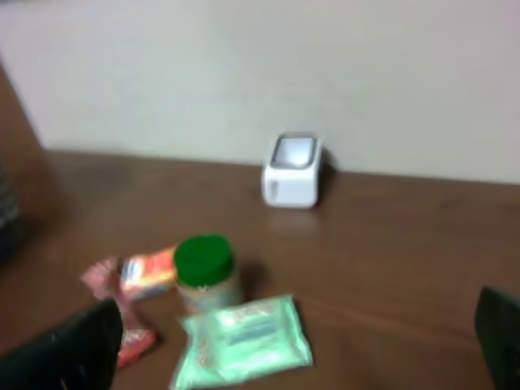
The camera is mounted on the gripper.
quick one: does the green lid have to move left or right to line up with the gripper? right
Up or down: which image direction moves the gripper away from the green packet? up
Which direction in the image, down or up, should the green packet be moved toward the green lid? up
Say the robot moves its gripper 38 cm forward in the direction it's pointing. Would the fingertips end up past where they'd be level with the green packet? yes
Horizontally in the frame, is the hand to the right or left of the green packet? right
